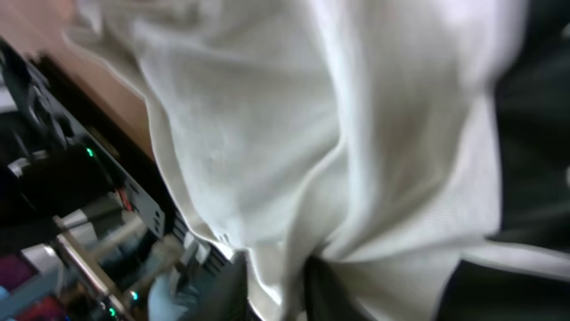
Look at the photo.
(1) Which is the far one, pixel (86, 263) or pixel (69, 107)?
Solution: pixel (86, 263)
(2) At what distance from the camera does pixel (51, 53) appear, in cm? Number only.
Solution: 30.8
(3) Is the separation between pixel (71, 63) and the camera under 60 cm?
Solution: Yes.
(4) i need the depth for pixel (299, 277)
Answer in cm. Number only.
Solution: 9.1
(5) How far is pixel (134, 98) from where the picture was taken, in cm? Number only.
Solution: 24.6
